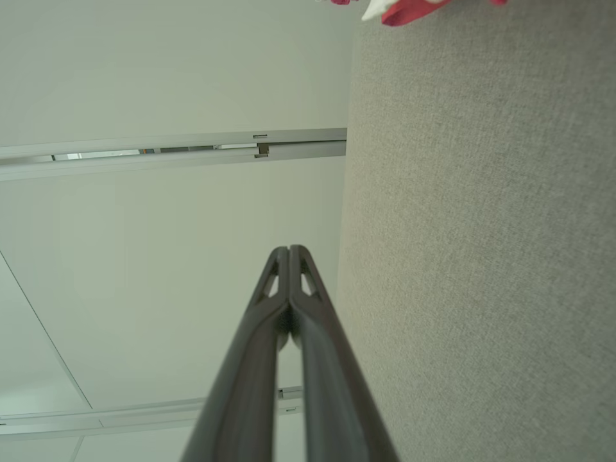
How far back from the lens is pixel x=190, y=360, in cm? ~114.5 cm
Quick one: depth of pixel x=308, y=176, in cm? ~85.8 cm
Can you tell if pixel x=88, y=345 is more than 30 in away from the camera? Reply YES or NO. YES
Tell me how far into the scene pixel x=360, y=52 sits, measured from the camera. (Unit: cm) ~37.3 cm
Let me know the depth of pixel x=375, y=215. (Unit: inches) ~13.4 in
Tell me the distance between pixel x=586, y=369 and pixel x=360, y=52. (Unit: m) ~0.358 m
